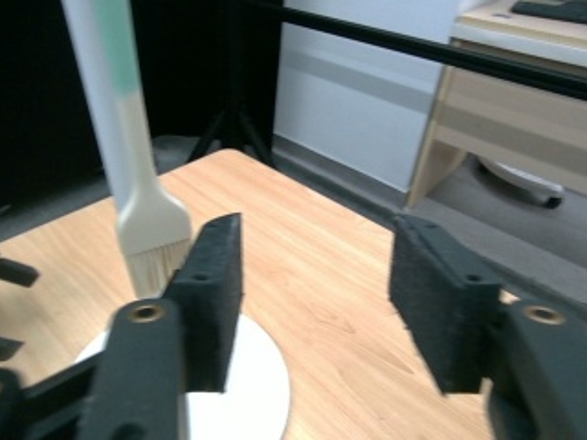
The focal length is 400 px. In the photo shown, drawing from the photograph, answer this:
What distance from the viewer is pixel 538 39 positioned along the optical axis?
1118mm

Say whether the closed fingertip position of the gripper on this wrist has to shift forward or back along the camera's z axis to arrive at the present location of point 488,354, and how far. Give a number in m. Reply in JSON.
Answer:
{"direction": "back", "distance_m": 0.039}

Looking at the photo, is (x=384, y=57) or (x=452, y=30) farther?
(x=384, y=57)

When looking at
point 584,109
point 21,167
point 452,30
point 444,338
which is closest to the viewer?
point 444,338

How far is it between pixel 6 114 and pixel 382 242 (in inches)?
53.93

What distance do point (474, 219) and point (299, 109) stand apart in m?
0.896

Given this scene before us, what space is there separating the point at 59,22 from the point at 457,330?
5.331 feet

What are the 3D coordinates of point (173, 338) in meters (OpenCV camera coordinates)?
(-0.019, 0.019, 0.062)

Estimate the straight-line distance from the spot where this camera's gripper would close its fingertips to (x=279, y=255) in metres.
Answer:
0.423

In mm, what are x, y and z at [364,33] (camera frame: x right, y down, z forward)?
(200, -530, 1135)

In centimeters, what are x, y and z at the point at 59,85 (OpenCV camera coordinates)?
(-83.8, -48.3, 139.9)

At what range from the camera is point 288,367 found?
0.401m

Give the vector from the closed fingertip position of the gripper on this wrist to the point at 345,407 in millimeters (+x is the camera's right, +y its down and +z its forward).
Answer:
(43, 169, 260)

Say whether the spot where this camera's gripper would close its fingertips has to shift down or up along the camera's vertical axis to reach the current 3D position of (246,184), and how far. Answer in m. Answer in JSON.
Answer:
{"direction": "up", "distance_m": 0.066}

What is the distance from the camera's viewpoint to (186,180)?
656 millimetres

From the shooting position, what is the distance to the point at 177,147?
187.5 centimetres

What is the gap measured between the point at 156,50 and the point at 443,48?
113.7 centimetres

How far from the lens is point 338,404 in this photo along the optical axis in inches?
14.79

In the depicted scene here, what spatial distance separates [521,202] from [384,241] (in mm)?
1499

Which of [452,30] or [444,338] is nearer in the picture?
[444,338]

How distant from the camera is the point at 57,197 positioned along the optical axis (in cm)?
160.7

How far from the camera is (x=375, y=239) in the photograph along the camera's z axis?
573 millimetres

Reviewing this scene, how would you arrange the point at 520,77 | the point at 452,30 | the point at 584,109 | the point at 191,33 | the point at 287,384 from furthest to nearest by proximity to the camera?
the point at 191,33 > the point at 452,30 > the point at 584,109 > the point at 520,77 > the point at 287,384

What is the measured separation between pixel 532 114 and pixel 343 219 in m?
0.968

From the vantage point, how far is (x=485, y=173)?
1.962 metres

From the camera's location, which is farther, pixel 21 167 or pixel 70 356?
pixel 21 167

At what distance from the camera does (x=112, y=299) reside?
0.452 metres
